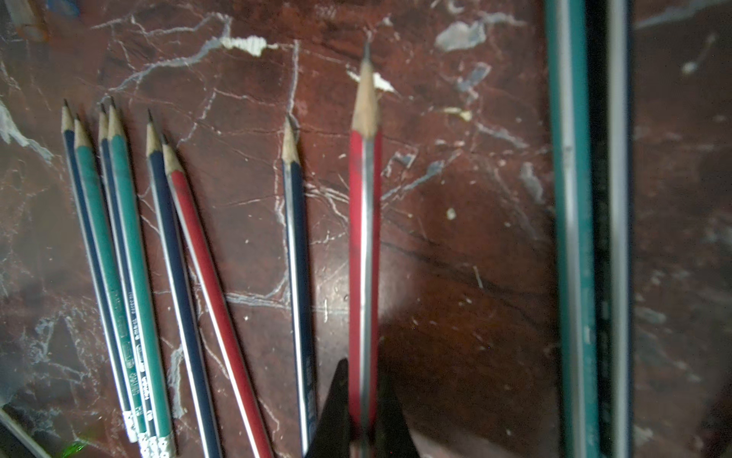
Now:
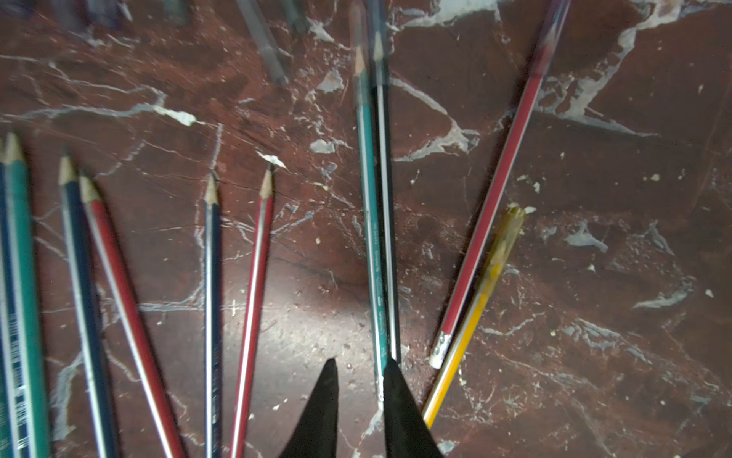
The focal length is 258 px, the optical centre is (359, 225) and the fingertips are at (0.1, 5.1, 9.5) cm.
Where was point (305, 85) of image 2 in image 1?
out of view
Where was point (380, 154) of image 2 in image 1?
[607, 11]
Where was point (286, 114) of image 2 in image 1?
out of view
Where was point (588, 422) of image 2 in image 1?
out of view
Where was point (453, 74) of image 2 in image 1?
out of view
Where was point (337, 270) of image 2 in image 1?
[488, 267]
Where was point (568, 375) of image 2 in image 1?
out of view
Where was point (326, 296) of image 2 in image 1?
[466, 309]
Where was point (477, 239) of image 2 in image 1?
out of view
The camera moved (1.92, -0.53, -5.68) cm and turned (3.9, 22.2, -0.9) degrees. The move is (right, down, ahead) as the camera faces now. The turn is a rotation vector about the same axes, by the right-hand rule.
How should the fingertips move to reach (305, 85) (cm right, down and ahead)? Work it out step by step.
Match in image 1: out of view, so can't triangulate
Depth ≈ 13.7 cm
Right of the camera ≈ -2.9 cm
Down from the camera ≈ -7.0 cm
Offset = (right, down, depth) - fingertips = (-2.9, -7.0, 13.7) - (0.1, 5.1, 9.5) = (-3.0, -12.1, 4.2) cm
Between the fingers? no
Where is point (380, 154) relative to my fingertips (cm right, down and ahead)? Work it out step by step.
Match in image 1: (607, 11)
Lens distortion: small
With the camera's turn undone = (607, 11) rotated by (-3.9, -22.2, 0.9) degrees = (458, 83)
Parallax in x = 458 - 380 = 78 px
Pixels from centre = 458 - 359 = 99 px
Depth = (focal length × move right - pixels from centre × move ahead) / parallax = (258 × 1.92 - 99 × (-5.68)) / 78 = (495.36 - (-562.32)) / 78 = 1057.68 / 78 = 13.6 cm
Right of the camera ≈ 1.1 cm
Down from the camera ≈ -3.5 cm
Offset = (right, down, depth) - fingertips = (1.1, -3.5, 13.6) - (0.1, 5.1, 9.5) = (1.0, -8.6, 4.1) cm
Between the fingers? no
